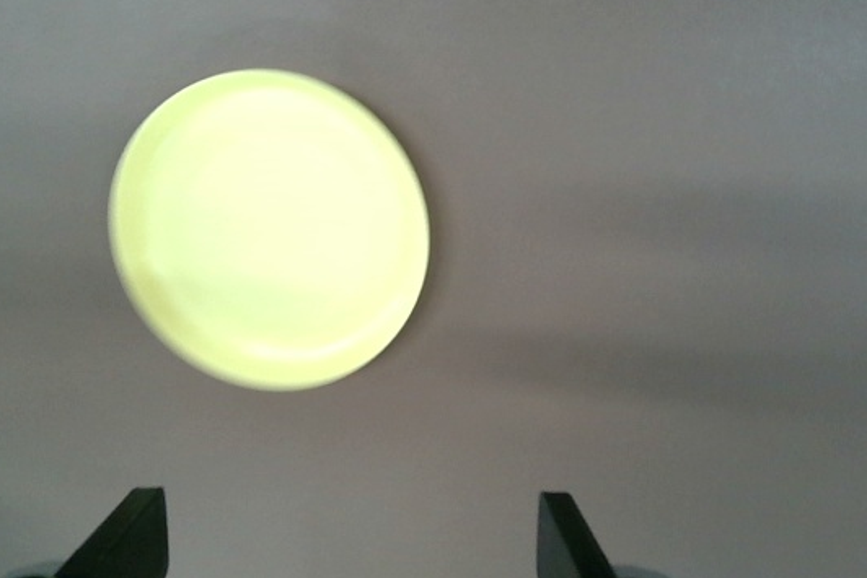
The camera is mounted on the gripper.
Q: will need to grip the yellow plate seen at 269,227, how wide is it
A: In reality, the yellow plate seen at 269,227 is 18.9 centimetres wide.
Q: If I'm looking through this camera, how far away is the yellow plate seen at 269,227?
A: From where the picture was taken, the yellow plate seen at 269,227 is about 37.2 centimetres away.
